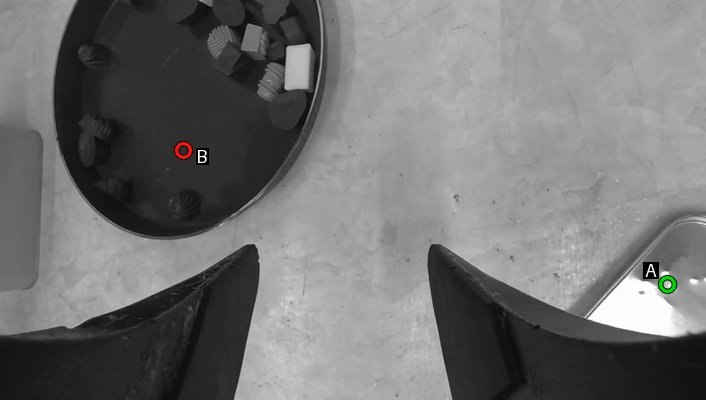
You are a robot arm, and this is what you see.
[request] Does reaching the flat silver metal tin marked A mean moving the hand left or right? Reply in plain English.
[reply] To line up with the flat silver metal tin marked A, the gripper must shift right.
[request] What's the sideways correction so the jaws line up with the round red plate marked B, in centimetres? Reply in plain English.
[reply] The sideways correction needed to align the end effector with the round red plate marked B is 15.6cm left.
